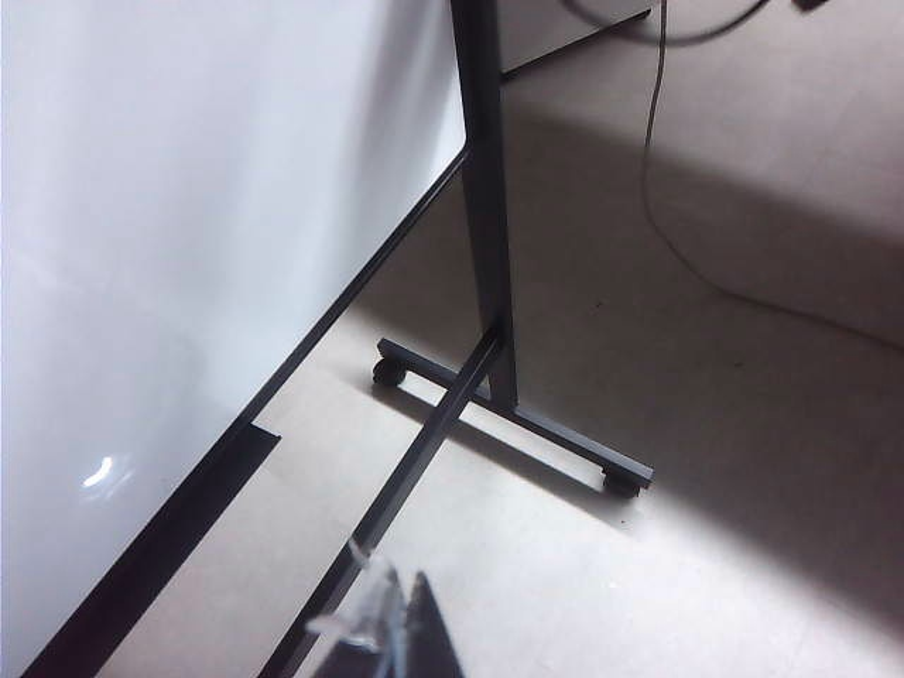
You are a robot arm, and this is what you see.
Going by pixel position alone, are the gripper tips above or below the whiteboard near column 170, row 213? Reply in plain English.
In the picture, the gripper tips are below the whiteboard near column 170, row 213.
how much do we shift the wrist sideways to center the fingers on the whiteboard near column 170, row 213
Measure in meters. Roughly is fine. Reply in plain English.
Roughly 0.14 m to the left for the whiteboard near column 170, row 213.
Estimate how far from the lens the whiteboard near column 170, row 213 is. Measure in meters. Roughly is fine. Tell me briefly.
About 0.33 m from the camera.
